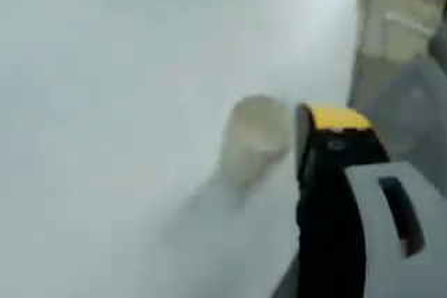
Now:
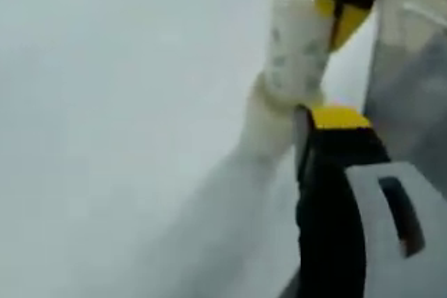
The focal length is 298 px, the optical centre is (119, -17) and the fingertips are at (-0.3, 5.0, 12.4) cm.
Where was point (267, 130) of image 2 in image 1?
[248, 150]
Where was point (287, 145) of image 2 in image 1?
[281, 152]
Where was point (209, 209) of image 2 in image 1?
[197, 220]
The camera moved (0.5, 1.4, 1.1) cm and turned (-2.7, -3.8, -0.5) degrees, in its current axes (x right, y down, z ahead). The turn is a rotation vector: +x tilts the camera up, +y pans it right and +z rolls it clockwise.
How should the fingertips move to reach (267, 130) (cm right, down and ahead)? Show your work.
Match in image 1: (248, 150)
Lens distortion: too large to triangulate
Estimated depth ≈ 22.4 cm
Right of the camera ≈ 13.5 cm
Down from the camera ≈ 13.4 cm
Offset = (right, down, depth) - fingertips = (13.5, 13.4, 22.4) - (-0.3, 5.0, 12.4) = (13.8, 8.4, 10.0) cm
Between the fingers? no
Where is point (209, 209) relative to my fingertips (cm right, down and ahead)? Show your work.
Match in image 1: (197, 220)
Lens distortion: too large to triangulate
Estimated depth ≈ 21.8 cm
Right of the camera ≈ 8.8 cm
Down from the camera ≈ 22.0 cm
Offset = (right, down, depth) - fingertips = (8.8, 22.0, 21.8) - (-0.3, 5.0, 12.4) = (9.1, 17.0, 9.4) cm
Between the fingers? no
